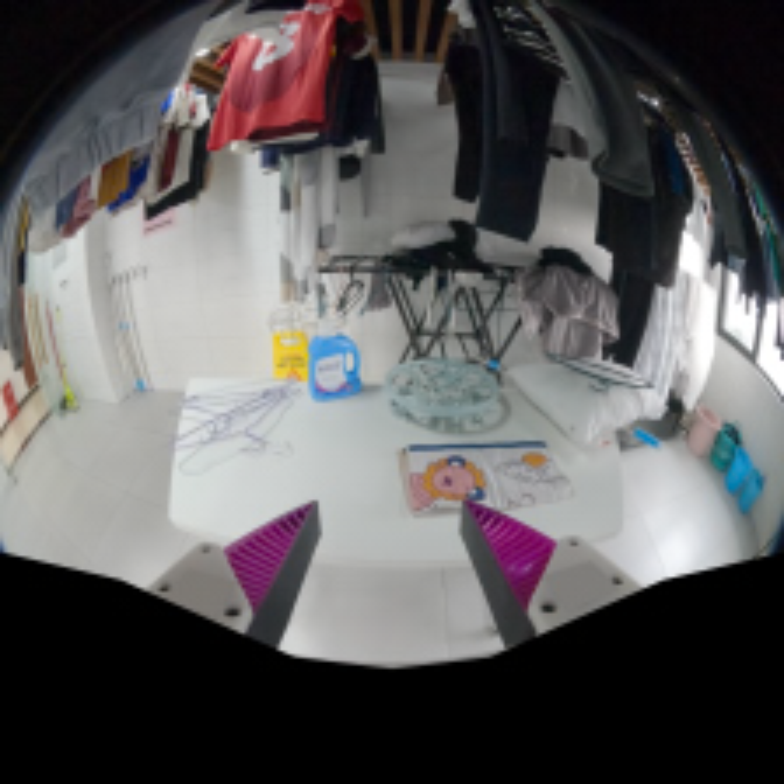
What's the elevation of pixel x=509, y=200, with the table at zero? approximately 0.549 m
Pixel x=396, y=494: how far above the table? approximately 0.000 m
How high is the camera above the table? approximately 0.445 m
